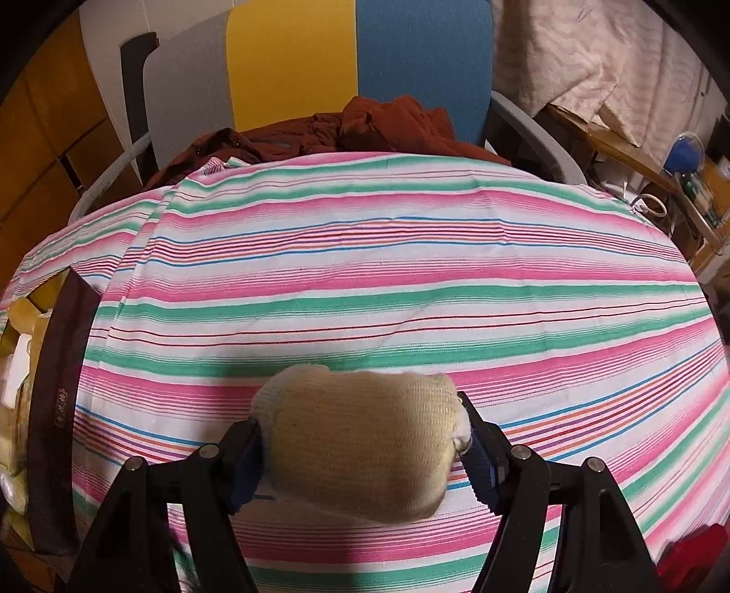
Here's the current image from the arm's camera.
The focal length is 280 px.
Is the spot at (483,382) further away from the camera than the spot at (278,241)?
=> no
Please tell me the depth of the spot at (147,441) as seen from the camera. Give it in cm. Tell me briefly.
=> Its depth is about 13.9 cm.
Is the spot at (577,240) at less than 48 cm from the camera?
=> yes
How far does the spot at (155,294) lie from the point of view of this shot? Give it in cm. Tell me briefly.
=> The depth is 19.8 cm.
